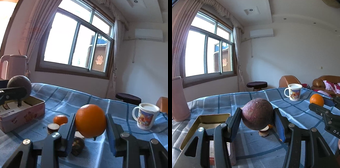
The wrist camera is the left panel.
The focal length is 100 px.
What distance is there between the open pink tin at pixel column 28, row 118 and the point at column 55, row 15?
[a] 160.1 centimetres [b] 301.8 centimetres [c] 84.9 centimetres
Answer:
a
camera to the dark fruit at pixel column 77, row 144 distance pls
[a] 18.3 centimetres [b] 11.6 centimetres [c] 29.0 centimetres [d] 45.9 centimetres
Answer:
a
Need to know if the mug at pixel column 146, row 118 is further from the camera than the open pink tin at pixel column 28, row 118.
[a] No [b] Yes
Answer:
b
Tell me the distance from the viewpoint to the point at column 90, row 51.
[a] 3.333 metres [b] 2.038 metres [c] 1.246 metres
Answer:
b
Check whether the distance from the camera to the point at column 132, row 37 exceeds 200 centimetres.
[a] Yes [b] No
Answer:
a
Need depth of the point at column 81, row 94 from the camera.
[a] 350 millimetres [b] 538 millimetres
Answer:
b
